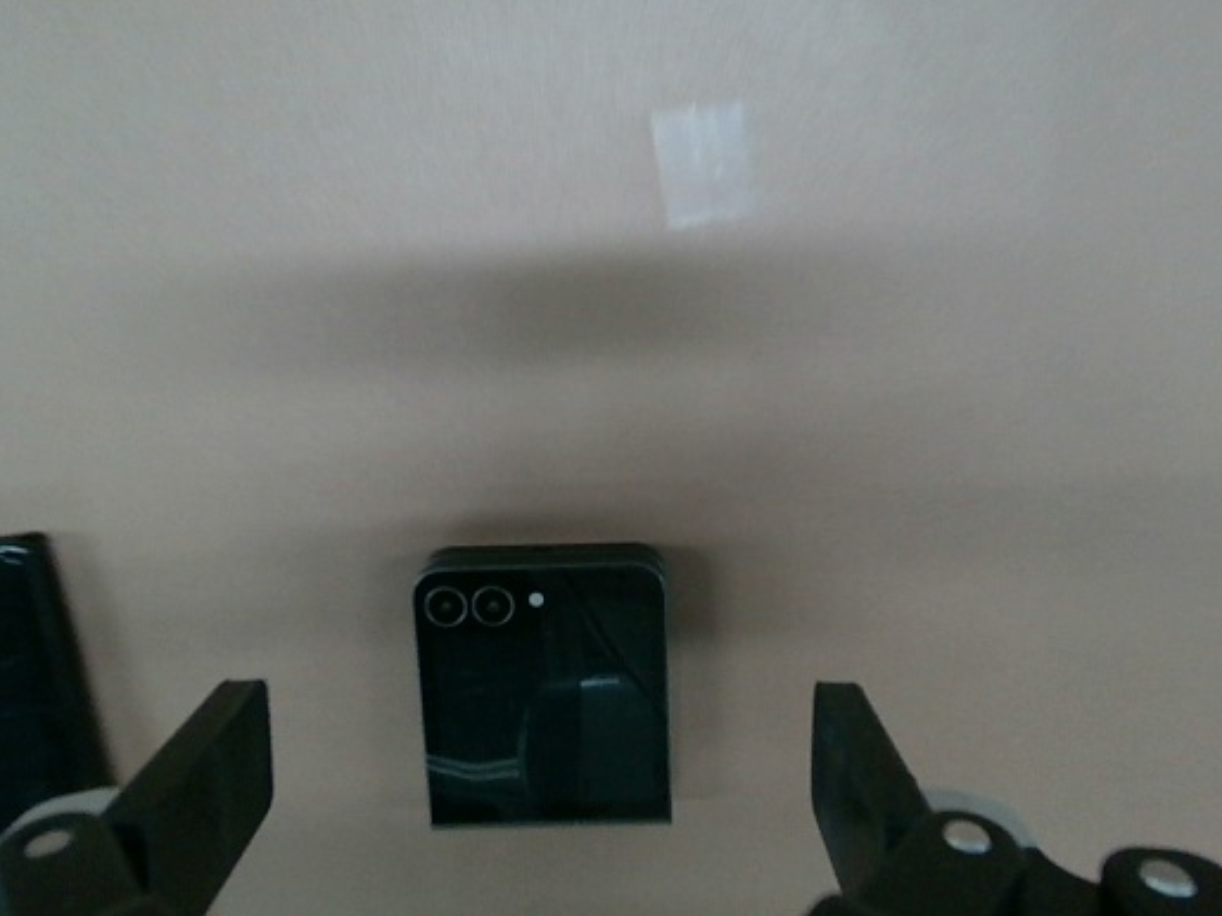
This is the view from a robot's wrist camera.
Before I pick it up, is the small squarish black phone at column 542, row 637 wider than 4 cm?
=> Yes
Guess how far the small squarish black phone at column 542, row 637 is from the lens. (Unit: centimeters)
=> The small squarish black phone at column 542, row 637 appears at a camera distance of 25.5 cm.
